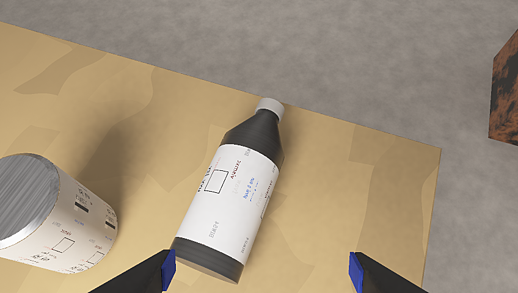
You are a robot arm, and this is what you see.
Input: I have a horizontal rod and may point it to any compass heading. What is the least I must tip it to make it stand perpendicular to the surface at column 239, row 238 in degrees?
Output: 43
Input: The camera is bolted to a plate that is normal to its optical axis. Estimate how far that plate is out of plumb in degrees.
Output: 61
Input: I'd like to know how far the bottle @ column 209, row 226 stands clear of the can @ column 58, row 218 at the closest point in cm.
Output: 6.7
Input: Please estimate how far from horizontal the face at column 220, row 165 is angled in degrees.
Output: 28
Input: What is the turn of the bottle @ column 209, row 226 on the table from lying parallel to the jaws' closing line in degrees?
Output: 71
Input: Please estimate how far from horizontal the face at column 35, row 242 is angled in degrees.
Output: 90
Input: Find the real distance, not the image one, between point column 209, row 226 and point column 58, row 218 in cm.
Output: 10.9
